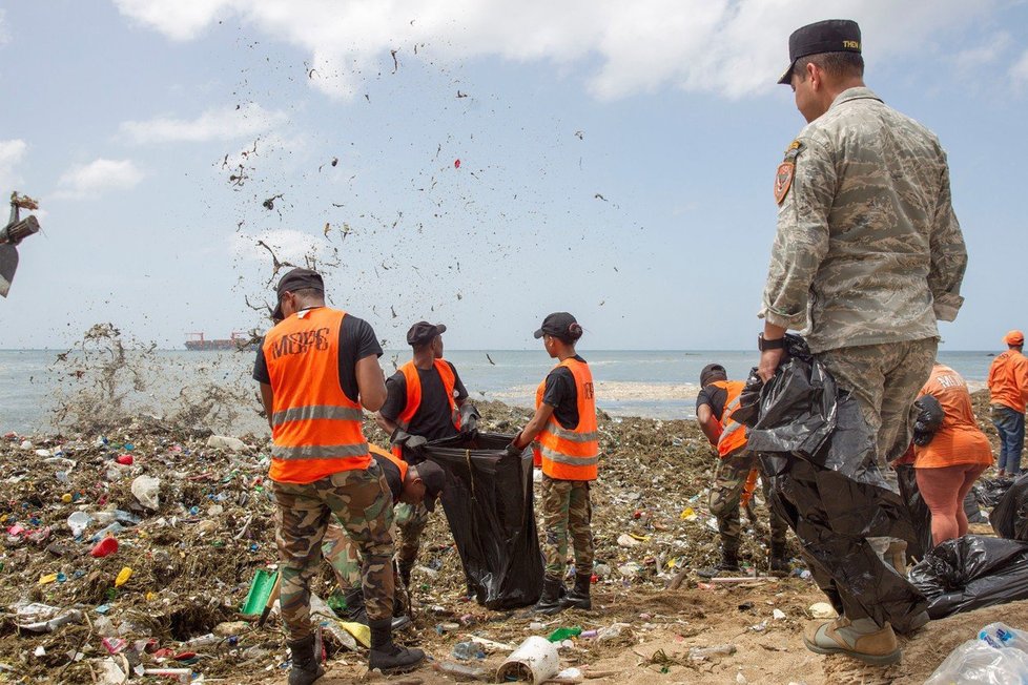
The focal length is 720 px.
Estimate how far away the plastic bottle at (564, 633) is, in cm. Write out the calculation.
Opposite edges: (546, 638), (581, 628)
Actual size ~ 20.7 cm
Apparent size = sqrt((581 - 546)**2 + (638 - 628)**2) = 36 px
Depth = focal length * actual size / apparent size = 720 * 20.7 / 36 = 414.0 cm
